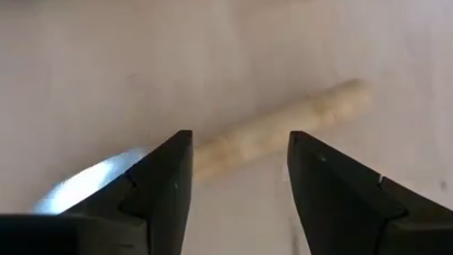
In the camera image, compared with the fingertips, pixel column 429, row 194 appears lower.
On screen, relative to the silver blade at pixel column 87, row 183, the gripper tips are higher.
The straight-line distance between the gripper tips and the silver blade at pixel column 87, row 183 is 3.7 in.
